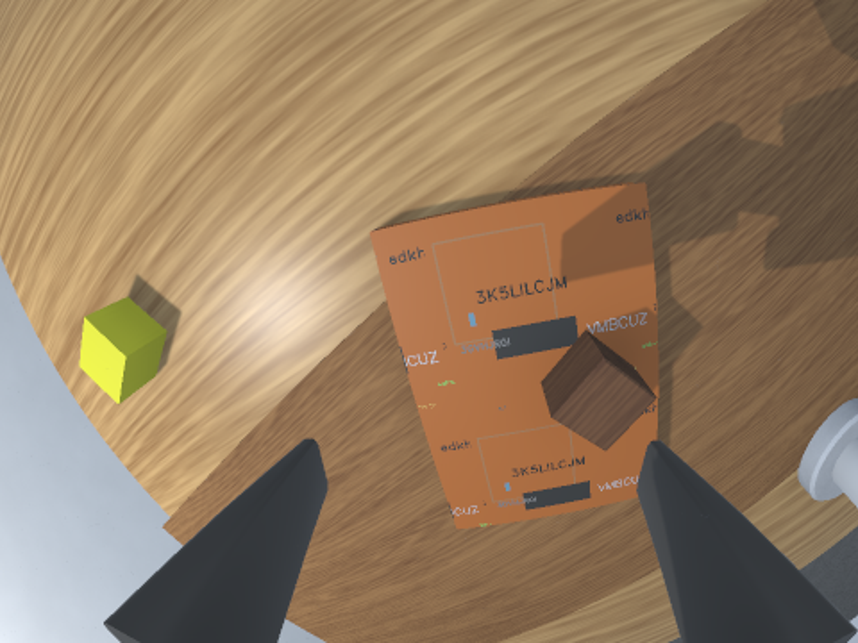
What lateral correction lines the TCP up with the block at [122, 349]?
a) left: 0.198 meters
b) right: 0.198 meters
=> a)
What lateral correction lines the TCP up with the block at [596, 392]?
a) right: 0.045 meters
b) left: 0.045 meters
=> a)
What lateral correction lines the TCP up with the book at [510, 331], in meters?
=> Right: 0.012 meters
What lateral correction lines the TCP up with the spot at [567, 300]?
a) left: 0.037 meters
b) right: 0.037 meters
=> b)
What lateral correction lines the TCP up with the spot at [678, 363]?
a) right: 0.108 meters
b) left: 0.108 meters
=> a)
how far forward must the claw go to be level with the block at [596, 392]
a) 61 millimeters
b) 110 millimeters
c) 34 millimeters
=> a)
